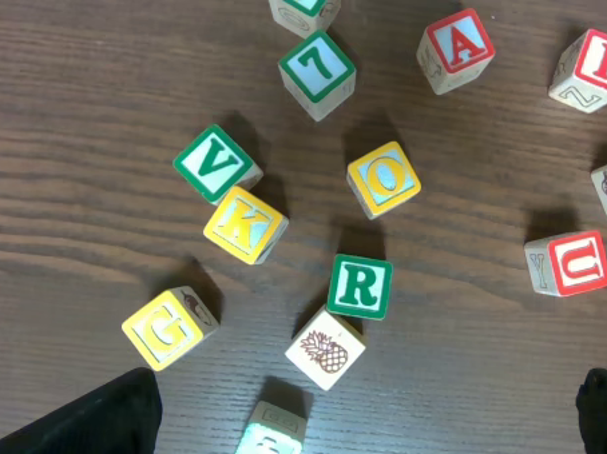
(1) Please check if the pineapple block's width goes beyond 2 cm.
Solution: Yes
